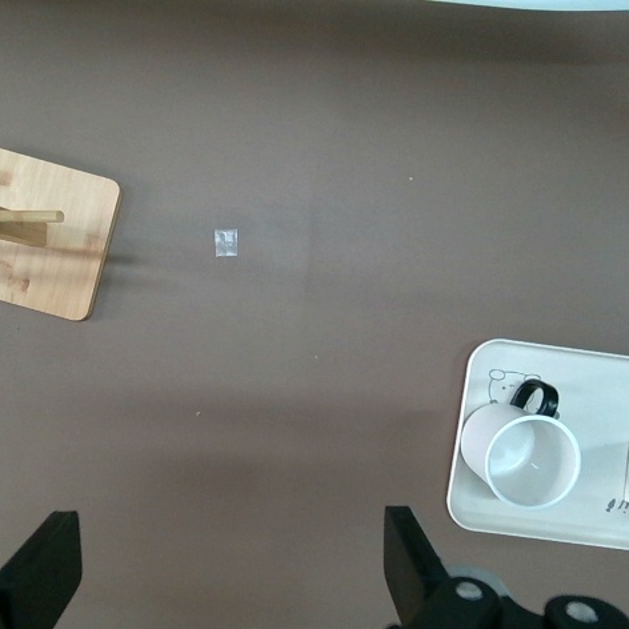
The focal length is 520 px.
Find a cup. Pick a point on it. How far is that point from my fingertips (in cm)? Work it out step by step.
Where the fingertips would meet: at (235, 520), depth: about 16.4 cm
Cup: at (523, 452), depth: about 58.3 cm
Forward = object depth - fingertip depth = 58.3 - 16.4 = 41.9 cm
Right of the fingertips: about 30.0 cm
Down from the fingertips: about 8.2 cm
Distance = sqrt(forward^2 + right^2 + down^2) = sqrt(41.9^2 + 30.0^2 + 8.2^2) = 52.2 cm
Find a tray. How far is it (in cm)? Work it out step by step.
Pixel: (617, 399)
Edge pixels: (566, 542), (590, 351)
Size in the image = sqrt((590 - 566)^2 + (542 - 351)^2) = 193 px
Physical size: about 22.1 cm
Distance = focal length * physical size / size in the image = 520 * 22.1 / 193 = 59.5 cm
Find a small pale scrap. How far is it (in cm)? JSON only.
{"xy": [224, 236], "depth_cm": 57.2}
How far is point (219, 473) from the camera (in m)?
0.585
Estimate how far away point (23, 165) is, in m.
0.559
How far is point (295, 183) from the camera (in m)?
0.570
